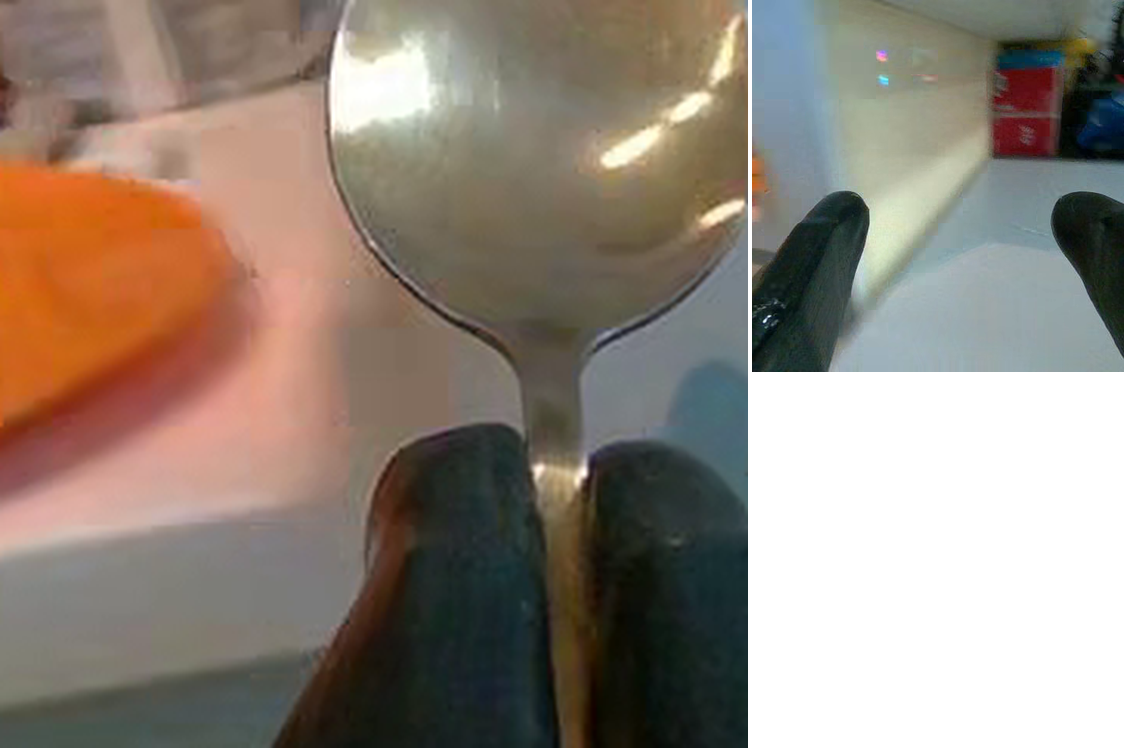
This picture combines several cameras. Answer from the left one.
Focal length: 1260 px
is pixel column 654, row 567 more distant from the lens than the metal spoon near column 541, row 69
no
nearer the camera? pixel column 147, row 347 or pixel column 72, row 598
Pixel column 72, row 598 is closer.
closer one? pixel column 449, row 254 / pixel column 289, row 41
The nearer one is pixel column 449, row 254.
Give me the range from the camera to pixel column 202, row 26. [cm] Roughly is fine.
Looks like 53 cm.
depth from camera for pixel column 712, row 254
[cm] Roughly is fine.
The camera is 12 cm from pixel column 712, row 254.
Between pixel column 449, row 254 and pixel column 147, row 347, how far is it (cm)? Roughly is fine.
Close to 17 cm.
